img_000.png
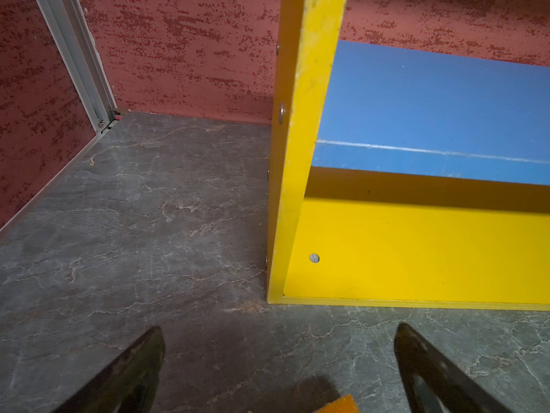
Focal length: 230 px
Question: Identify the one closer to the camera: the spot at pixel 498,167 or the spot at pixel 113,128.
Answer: spot at pixel 498,167

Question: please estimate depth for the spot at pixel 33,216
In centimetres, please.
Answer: 23.6

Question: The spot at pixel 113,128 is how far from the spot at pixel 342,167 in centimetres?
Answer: 38.3

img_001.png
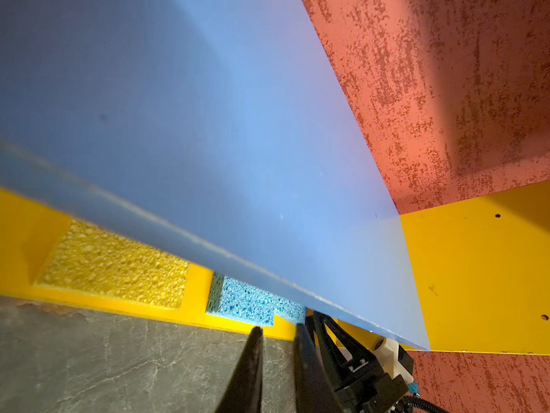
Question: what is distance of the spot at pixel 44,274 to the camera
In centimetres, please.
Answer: 11.3

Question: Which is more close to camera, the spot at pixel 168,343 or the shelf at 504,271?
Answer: spot at pixel 168,343

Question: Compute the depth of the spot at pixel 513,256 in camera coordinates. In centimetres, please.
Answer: 30.6

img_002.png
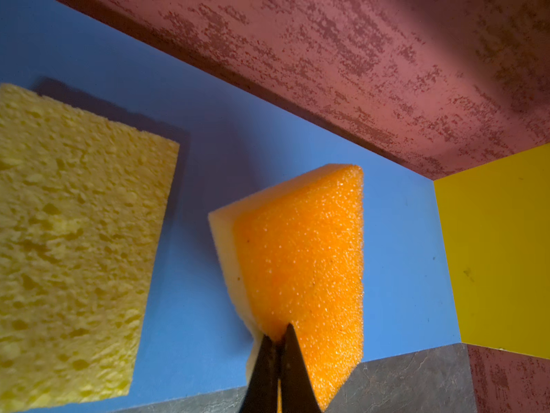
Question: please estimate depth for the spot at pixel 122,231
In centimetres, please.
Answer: 11.6

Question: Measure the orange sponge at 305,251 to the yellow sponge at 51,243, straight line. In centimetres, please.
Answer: 10.9

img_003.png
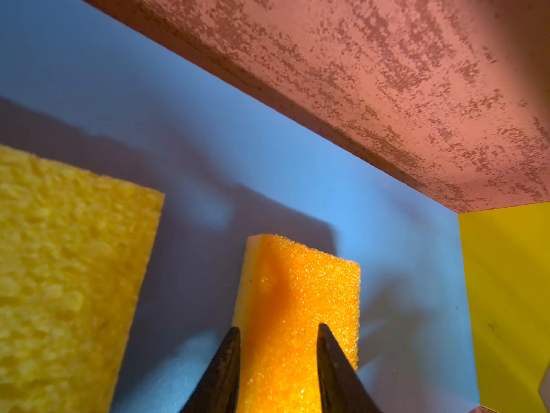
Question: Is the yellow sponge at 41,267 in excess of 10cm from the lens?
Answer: No

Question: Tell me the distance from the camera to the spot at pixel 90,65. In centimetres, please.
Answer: 9.5

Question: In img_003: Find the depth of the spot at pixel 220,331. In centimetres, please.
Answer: 10.8

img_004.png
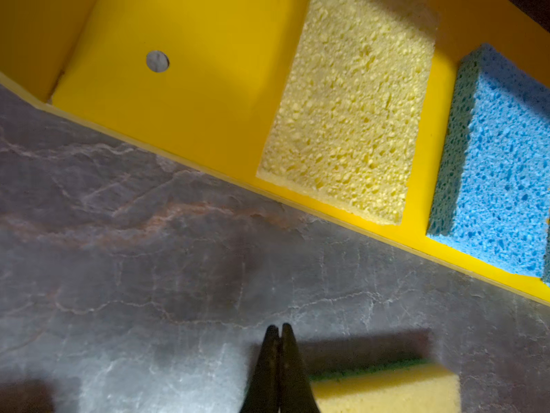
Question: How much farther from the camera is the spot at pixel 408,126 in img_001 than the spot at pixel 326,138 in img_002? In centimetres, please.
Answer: 9.4

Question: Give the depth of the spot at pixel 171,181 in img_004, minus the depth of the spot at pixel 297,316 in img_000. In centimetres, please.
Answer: -7.5

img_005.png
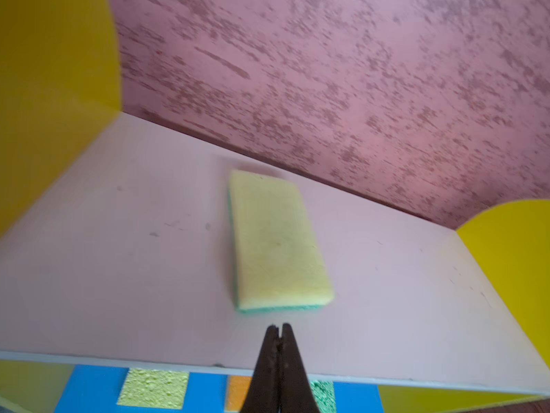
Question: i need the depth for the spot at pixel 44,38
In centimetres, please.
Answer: 12.4

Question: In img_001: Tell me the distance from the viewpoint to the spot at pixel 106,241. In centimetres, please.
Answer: 13.6

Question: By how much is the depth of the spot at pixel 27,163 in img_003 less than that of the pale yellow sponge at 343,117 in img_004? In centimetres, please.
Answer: 4.3

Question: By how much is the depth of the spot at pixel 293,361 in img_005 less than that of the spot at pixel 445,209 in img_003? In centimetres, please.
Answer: 20.7

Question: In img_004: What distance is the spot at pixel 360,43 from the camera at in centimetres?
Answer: 11.8

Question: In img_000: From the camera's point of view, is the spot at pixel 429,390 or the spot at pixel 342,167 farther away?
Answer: spot at pixel 342,167

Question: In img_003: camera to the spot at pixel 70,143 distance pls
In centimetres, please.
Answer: 8.8

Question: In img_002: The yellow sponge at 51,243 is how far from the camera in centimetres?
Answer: 10.2

